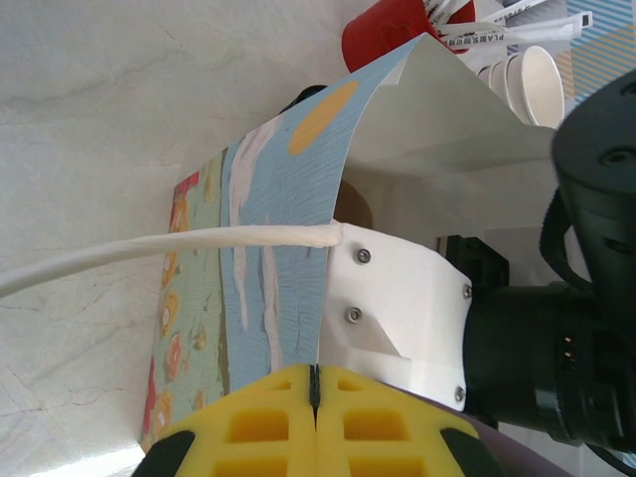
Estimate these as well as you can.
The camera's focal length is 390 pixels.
Q: What distance separates point (609,302) from the camera? Roughly is fine.
A: Somewhere near 10 centimeters.
Q: What distance is there between point (92,440) and point (382,36)? Roughly is fine.
A: It's about 45 centimeters.
Q: Tell me the distance from the camera to point (364,365). Roughly is fine.
A: About 12 centimeters from the camera.
Q: Can you tell how far point (96,402) is from the camera? Roughly is fine.
A: It's 28 centimeters away.
